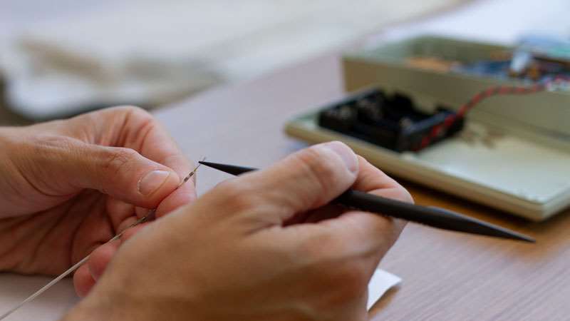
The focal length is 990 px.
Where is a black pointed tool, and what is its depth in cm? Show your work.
Location: (407, 210)
Opposite edges: (201, 161), (532, 241)
Apparent size = √((532 - 201)² + (241 - 161)²) = 341 px
Actual size ≈ 14.5 cm
Distance = focal length × actual size / apparent size = 990 × 14.5 / 341 = 42.1 cm
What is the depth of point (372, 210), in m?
0.426
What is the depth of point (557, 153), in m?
0.623
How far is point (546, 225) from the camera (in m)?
0.561
